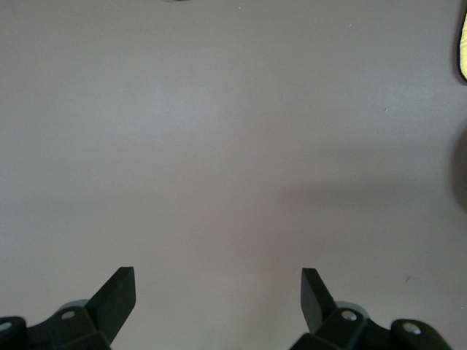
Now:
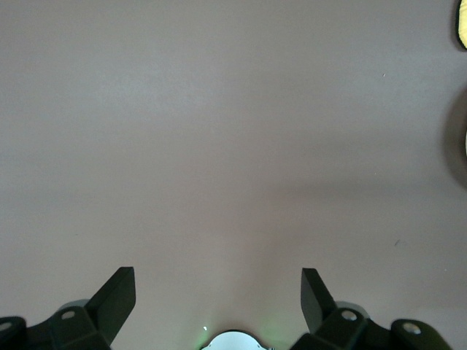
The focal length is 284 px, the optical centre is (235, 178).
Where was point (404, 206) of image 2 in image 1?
[413, 241]
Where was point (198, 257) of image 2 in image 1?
[202, 292]
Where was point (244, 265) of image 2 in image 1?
[248, 299]
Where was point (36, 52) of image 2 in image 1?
[46, 94]
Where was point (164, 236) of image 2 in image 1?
[168, 270]
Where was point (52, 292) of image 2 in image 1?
hidden
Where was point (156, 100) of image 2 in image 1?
[159, 137]
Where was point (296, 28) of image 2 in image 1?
[296, 65]
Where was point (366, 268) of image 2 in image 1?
[375, 304]
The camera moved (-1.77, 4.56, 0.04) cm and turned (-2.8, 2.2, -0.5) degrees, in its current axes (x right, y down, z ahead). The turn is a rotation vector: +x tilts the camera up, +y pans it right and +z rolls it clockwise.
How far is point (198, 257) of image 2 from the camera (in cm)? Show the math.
In image 1: (202, 292)
Lens distortion: small
With the camera's turn undone = (202, 292) rotated by (2.8, -2.2, 0.5) degrees = (191, 276)
Parallax in y = 276 - 257 = 19 px
Pixels from centre = 276 - 178 = 98 px
Depth = (focal length * move down - pixels from centre * move ahead) / parallax = (284 * 4.56 - 98 * 0.04) / 19 = (1295.04 - 3.92) / 19 = 1291.12 / 19 = 68.0 cm
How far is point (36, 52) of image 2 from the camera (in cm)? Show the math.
In image 1: (46, 94)
Lens distortion: small
With the camera's turn undone = (46, 94) rotated by (2.8, -2.2, 0.5) degrees = (27, 74)
Parallax in y = 74 - 52 = 22 px
Pixels from centre = 74 - 178 = -104 px
Depth = (focal length * move down - pixels from centre * move ahead) / parallax = (284 * 4.56 - (-104) * 0.04) / 22 = (1295.04 - (-4.16)) / 22 = 1299.2 / 22 = 59.1 cm
